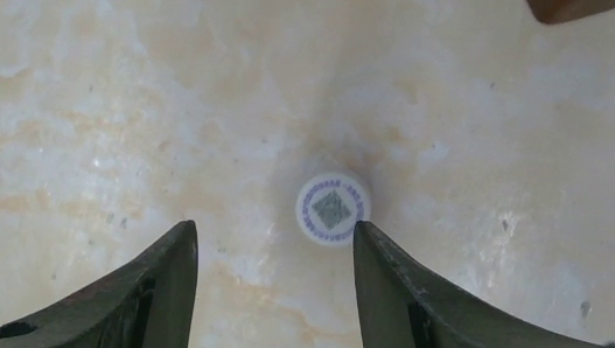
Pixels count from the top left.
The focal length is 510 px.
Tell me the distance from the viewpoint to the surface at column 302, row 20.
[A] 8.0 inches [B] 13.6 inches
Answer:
A
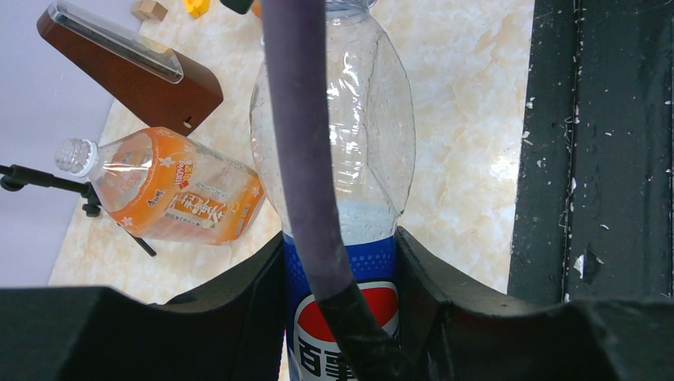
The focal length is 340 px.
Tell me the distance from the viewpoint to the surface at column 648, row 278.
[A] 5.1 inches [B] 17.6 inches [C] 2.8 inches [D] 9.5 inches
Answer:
D
